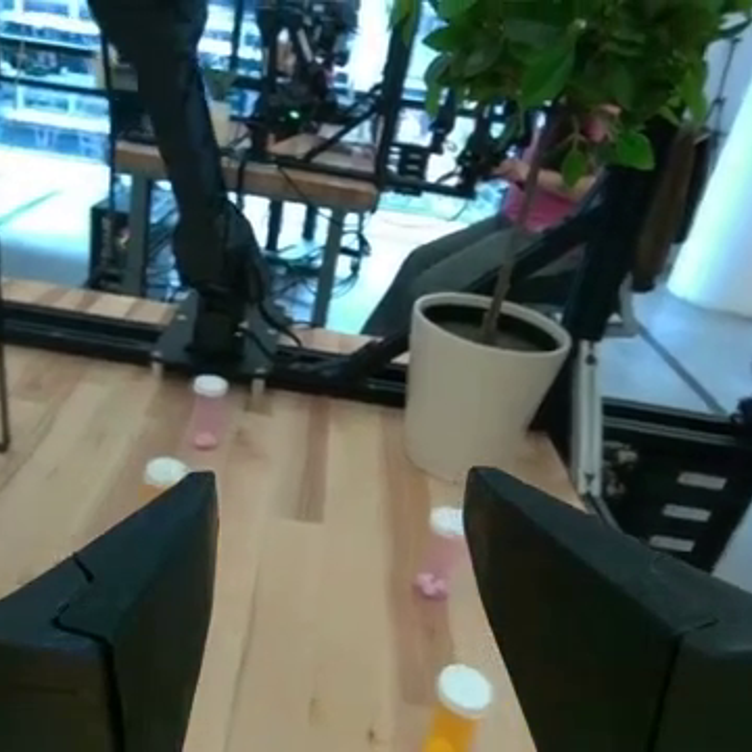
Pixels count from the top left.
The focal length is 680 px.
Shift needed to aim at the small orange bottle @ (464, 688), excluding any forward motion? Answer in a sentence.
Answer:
That's 8.0 cm to the right and 19.7 cm down.
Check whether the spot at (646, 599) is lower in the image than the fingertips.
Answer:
Yes.
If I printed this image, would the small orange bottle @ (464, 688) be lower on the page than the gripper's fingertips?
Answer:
Yes.
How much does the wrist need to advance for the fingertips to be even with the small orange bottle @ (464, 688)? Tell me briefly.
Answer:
Close to 16.2 cm.
